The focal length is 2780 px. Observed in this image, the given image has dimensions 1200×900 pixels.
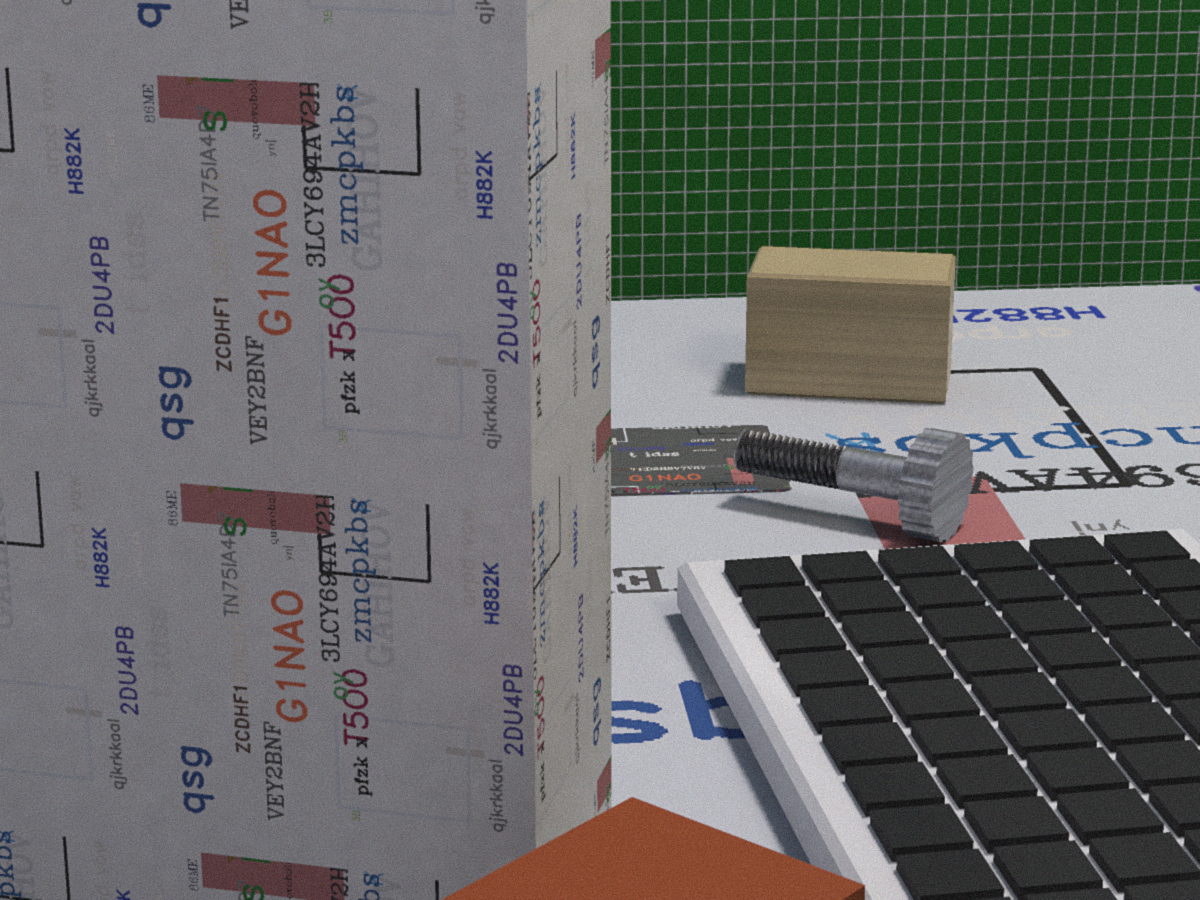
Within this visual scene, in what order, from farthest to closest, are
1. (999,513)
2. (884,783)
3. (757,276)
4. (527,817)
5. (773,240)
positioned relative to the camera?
1. (773,240)
2. (757,276)
3. (999,513)
4. (884,783)
5. (527,817)

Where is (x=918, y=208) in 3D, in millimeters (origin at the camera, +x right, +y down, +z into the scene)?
(137, -104, 1195)

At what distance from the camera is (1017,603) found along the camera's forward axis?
2.094 ft

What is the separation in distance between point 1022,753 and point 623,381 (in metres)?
0.30

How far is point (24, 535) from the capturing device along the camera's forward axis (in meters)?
0.50

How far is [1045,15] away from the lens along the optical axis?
1.17m

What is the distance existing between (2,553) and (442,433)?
0.09 m

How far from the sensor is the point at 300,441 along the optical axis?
1.567 feet

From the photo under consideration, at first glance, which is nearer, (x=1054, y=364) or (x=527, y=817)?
(x=527, y=817)

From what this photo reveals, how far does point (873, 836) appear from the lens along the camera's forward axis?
53.6 centimetres

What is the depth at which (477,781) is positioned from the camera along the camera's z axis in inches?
19.34

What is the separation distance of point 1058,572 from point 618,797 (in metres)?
0.14

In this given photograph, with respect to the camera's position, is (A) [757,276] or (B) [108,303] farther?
(A) [757,276]

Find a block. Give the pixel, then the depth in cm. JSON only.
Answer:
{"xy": [850, 324], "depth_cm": 82.2}

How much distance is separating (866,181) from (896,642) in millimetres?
594

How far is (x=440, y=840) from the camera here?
0.50 m

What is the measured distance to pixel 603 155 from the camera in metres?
0.50

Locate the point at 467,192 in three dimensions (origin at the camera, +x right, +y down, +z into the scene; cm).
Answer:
(-2.2, -4.2, 45.5)
